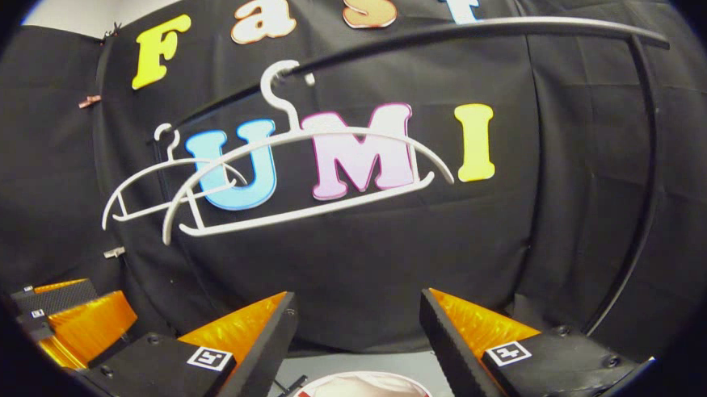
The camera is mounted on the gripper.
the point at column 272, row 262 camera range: 33.2 in
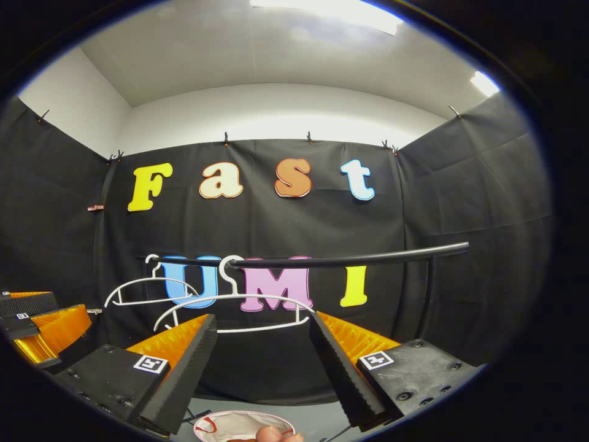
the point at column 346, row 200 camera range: 41.4 in
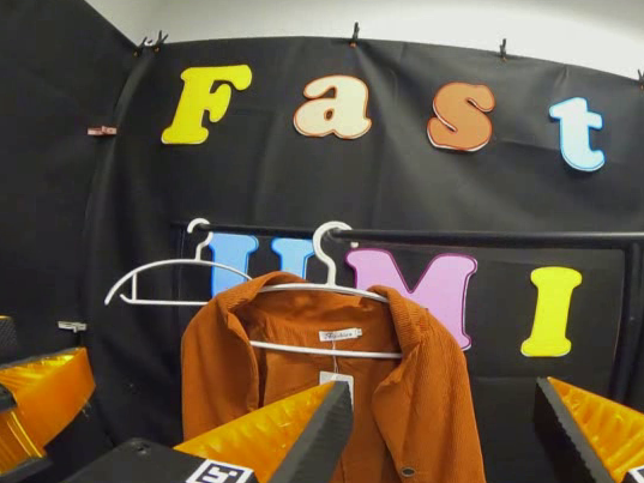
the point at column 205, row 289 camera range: 41.9 in
